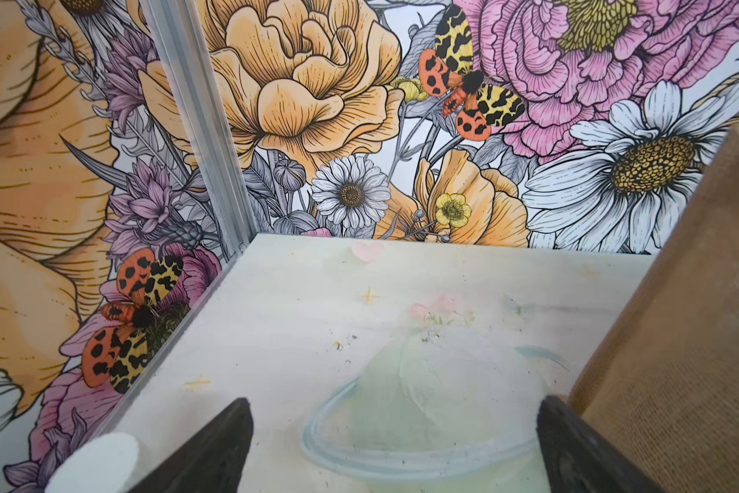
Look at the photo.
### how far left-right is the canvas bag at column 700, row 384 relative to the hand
5.1 inches to the right

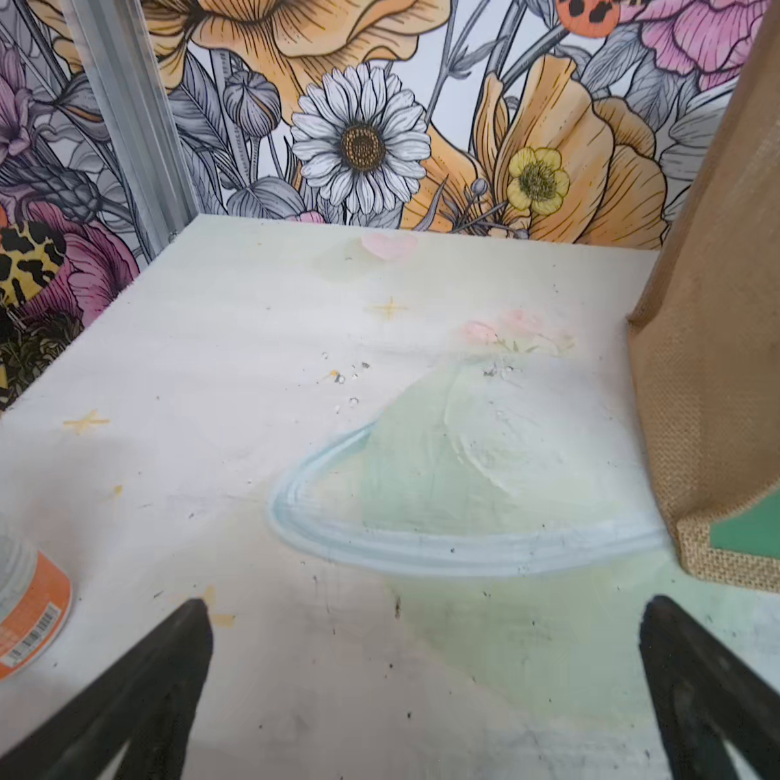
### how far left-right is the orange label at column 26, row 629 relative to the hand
5.5 inches to the left

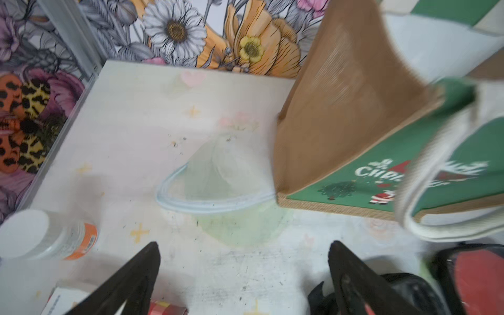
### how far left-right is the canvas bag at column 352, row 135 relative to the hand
3.4 inches to the right

